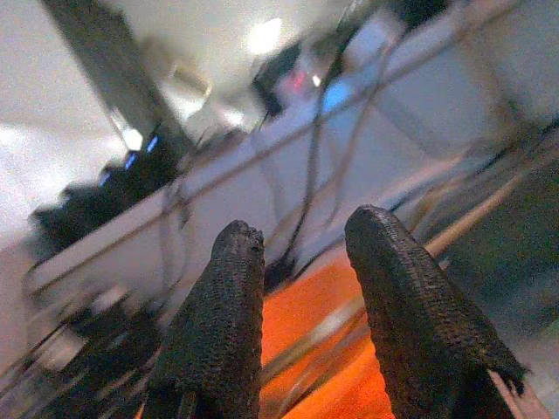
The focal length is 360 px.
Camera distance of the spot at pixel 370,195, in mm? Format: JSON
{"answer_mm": 577}

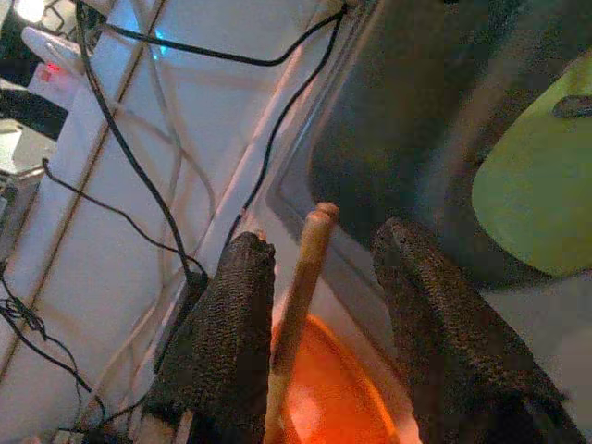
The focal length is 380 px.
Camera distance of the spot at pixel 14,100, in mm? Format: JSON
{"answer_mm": 447}

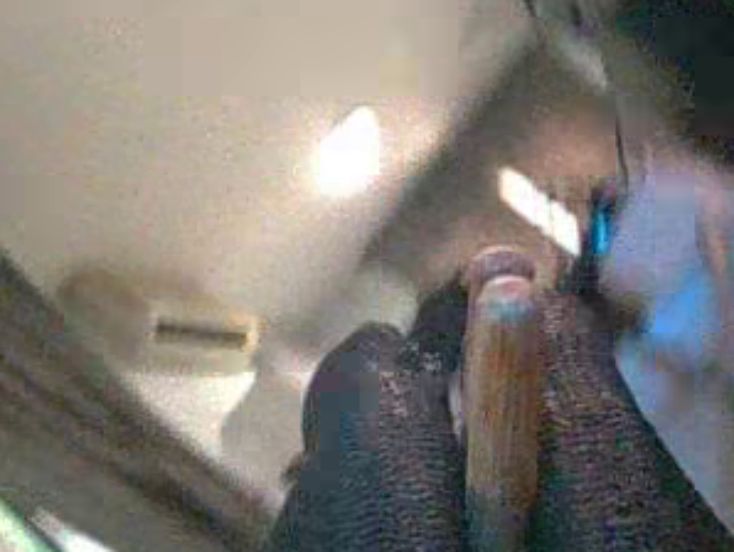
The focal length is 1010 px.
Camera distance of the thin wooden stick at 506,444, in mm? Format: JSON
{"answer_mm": 72}

